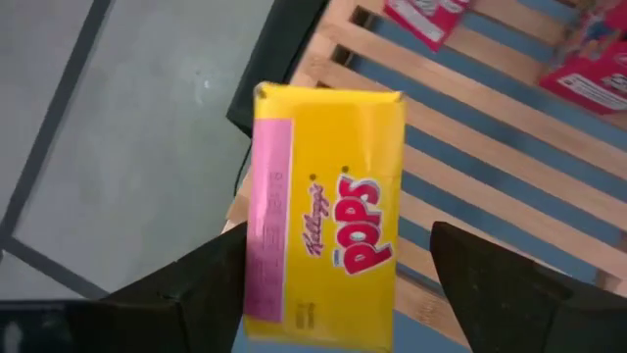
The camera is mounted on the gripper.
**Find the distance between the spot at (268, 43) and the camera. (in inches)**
Approximately 27.5 inches

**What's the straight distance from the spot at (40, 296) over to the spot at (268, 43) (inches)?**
Approximately 60.9 inches

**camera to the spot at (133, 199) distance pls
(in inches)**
Approximately 52.0 inches

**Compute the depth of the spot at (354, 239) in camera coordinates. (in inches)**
Approximately 3.4 inches

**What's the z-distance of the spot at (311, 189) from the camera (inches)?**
Approximately 3.4 inches

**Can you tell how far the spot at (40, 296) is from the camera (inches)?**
Approximately 54.7 inches

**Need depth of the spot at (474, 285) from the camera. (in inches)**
Approximately 3.2 inches

